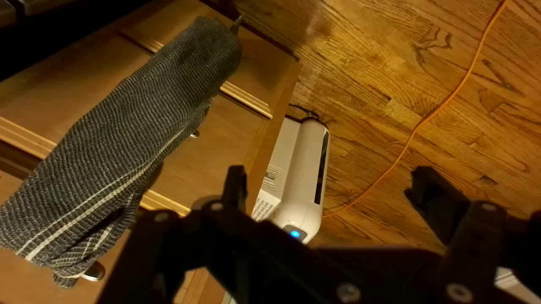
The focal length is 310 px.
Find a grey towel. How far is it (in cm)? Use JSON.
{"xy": [68, 213], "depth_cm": 28.5}
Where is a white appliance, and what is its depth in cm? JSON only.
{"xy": [290, 197], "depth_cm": 82.2}
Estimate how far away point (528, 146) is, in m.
1.07
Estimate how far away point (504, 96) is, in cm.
97.2
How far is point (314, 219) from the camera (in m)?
0.79
